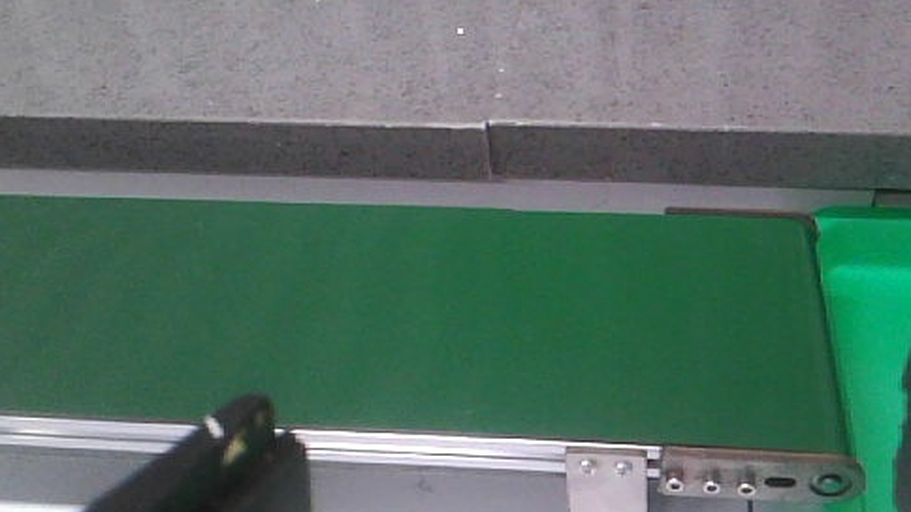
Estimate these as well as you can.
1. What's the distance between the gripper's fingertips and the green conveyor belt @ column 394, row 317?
33.8 cm
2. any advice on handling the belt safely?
Make sure it's stopped before touching it, and keep fingers and grippers clear of the end roller.
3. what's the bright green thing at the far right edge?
A green plastic bin or tray
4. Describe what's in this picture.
An empty green conveyor belt with a metal side frame runs alongside a grey speckled surface, with a bright green container at its right end and a dark gripper part in the foreground.
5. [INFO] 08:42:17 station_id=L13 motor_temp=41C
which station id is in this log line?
L13
